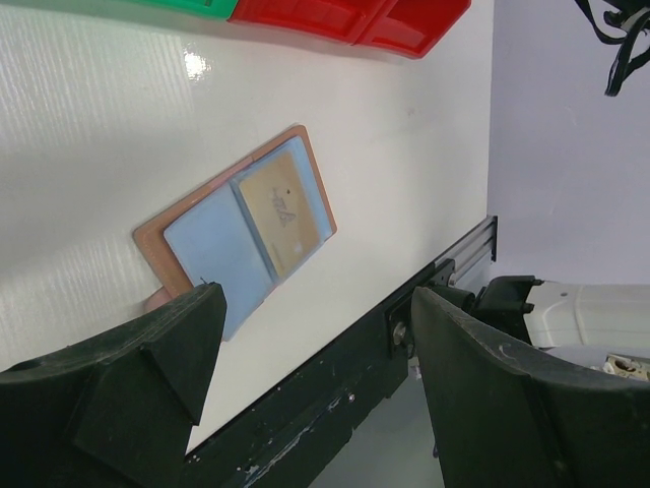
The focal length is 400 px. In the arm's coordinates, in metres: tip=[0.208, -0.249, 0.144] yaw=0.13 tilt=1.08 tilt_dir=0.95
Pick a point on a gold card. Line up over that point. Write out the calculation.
Gold card: pixel (274, 195)
Spot straight below the gripper: (143, 246)
Offset right in the picture ≈ 0.103 m
Offset up in the picture ≈ 0.025 m
Picture right, in the arm's axes = (cos(yaw), sin(yaw)) = (cos(0.13), sin(0.13)) = (0.992, 0.130)
Picture up, in the arm's axes = (-sin(yaw), cos(yaw)) = (-0.130, 0.992)
Move = offset right × picture right + offset up × picture up = 0.103 × (0.992, 0.130) + 0.025 × (-0.130, 0.992) = (0.099, 0.038) m
Target = tip + move = (0.208, -0.249) + (0.099, 0.038) = (0.307, -0.211) m
Length of the move = √(0.099² + 0.038²) = 0.106 m
Lined up to begin with (within 0.02 m)? 0.106 ≥ 0.02, so no
